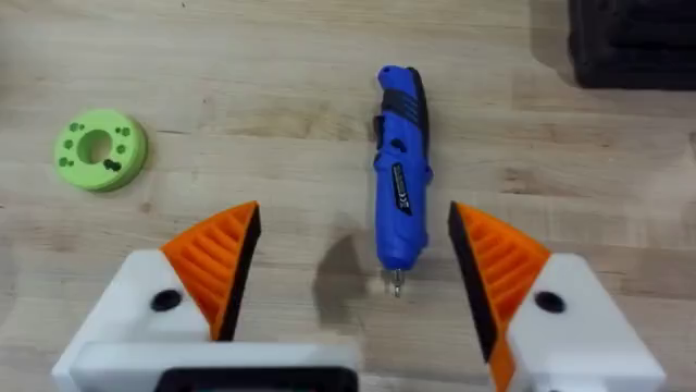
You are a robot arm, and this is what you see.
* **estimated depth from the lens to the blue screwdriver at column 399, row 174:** 370 mm
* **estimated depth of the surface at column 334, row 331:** 382 mm
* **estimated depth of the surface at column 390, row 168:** 375 mm
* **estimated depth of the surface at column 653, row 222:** 395 mm
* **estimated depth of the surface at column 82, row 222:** 416 mm
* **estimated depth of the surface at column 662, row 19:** 332 mm
